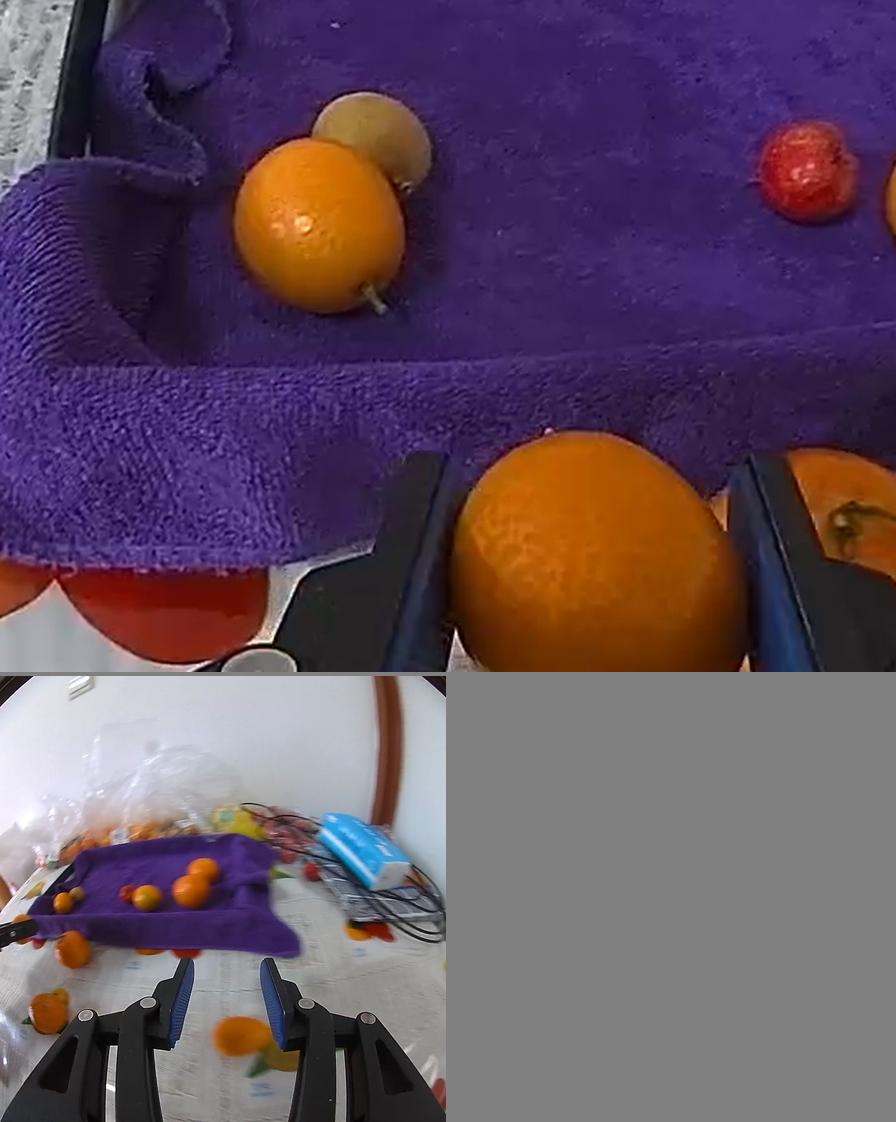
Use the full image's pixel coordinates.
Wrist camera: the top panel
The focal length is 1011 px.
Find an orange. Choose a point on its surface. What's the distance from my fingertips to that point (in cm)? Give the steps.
Where the fingertips would meet: at (593, 485), depth ≈ 13.1 cm
Orange: at (597, 588), depth ≈ 9.2 cm
Forward = object depth − fingertip depth = 9.2 − 13.1 = -3.9 cm
Right of the fingertips ≈ 0.0 cm
Down from the fingertips ≈ 0.0 cm
Straight-line distance = √(forward² + right² + down²) = √((-3.9)² + 0.0² + 0.0²) = 3.9 cm
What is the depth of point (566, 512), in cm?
9.8
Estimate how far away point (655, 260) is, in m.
0.228
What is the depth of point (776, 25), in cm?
31.4
